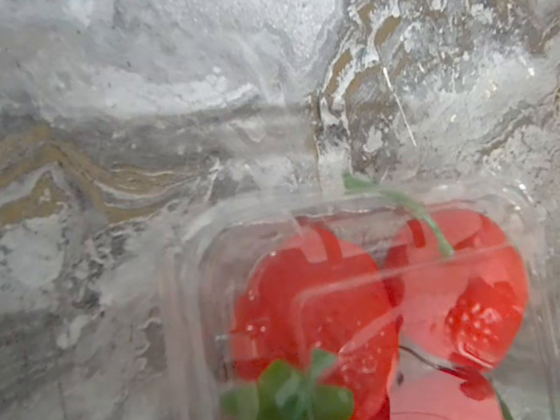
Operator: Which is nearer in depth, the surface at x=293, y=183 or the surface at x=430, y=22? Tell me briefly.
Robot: Closer: the surface at x=293, y=183
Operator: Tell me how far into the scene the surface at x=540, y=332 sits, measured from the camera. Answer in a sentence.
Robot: The depth is 19.7 cm.
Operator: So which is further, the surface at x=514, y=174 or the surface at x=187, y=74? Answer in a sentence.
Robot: It would be the surface at x=514, y=174.
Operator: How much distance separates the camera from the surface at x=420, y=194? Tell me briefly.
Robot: Around 17.3 cm.
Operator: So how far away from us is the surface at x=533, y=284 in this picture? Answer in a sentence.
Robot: The depth is 19.6 cm.
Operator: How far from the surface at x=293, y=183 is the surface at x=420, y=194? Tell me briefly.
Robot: approx 4.7 cm
